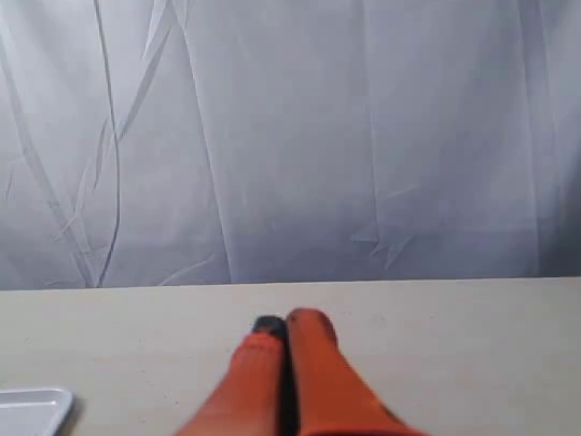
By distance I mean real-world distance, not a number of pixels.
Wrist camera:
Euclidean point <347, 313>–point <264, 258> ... 23.4 cm.
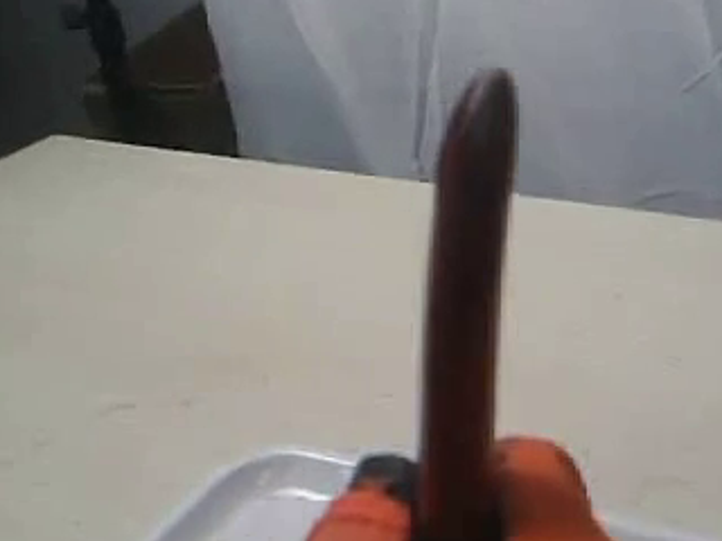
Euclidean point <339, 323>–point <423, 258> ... 7.0 cm.
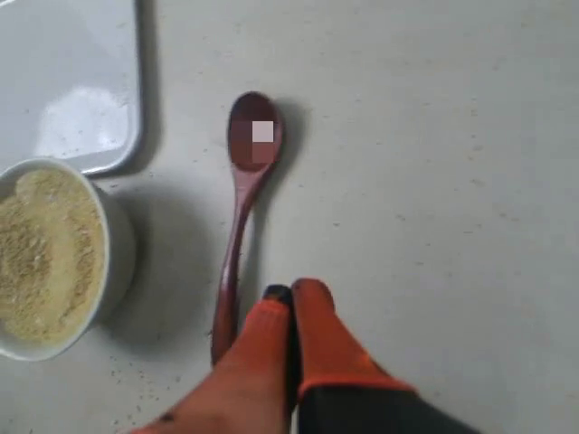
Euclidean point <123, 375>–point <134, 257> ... 8.5 cm.
